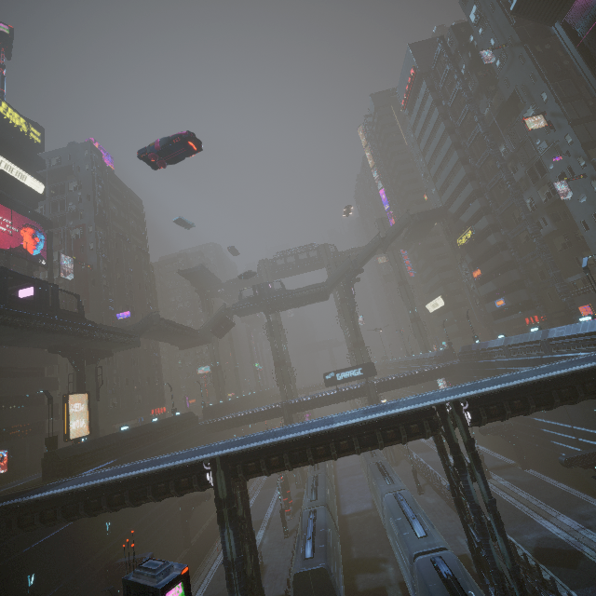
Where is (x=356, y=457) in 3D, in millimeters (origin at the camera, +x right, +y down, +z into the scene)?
(10809, 29661, 55344)

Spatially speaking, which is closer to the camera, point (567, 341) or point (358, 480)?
point (567, 341)

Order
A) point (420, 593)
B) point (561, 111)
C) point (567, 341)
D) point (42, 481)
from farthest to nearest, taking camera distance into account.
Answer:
point (561, 111)
point (567, 341)
point (42, 481)
point (420, 593)

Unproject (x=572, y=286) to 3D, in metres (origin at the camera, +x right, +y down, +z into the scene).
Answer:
(34.45, -1.46, 37.44)

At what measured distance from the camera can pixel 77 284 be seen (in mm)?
45125

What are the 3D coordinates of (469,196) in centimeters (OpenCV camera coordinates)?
(2730, -1620, 4734)

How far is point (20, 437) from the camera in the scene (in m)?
30.8

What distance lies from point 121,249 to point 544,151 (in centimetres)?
6399

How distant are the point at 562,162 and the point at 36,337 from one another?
5572cm

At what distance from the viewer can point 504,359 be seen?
106 feet

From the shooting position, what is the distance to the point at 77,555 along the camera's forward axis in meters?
21.2

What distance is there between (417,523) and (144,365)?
49324 millimetres

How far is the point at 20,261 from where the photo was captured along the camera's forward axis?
35.2 m

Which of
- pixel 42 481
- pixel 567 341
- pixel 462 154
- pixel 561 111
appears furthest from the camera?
pixel 462 154

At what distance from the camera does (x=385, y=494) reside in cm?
2389

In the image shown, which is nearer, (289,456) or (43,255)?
(289,456)

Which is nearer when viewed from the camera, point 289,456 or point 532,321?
point 289,456

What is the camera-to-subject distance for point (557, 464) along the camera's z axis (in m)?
28.5

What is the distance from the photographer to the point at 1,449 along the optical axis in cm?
2744

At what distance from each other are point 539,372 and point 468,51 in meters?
49.6

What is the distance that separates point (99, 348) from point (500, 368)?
44.9 metres

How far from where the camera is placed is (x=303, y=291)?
5447 centimetres

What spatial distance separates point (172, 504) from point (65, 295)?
33.4m
